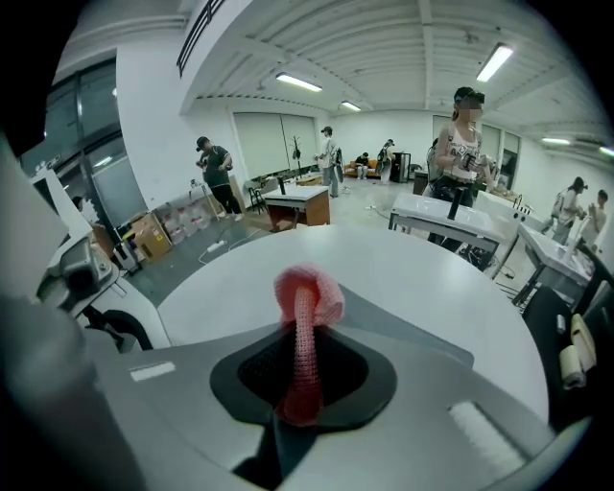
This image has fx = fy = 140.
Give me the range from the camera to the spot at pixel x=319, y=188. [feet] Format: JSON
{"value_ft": 4.9}
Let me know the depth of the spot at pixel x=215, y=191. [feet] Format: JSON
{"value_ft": 7.6}
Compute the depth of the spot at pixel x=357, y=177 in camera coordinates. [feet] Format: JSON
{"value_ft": 17.4}
